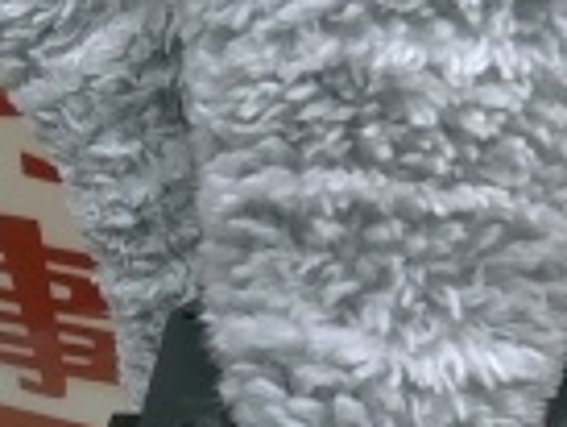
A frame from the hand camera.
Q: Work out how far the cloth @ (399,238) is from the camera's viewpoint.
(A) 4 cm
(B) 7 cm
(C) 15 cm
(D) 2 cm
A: B
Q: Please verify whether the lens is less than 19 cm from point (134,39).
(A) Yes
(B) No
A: A
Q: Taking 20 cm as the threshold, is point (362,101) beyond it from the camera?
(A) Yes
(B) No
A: B
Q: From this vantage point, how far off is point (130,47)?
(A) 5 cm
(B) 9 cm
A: B
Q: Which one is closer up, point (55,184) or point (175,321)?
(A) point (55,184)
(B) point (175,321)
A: B
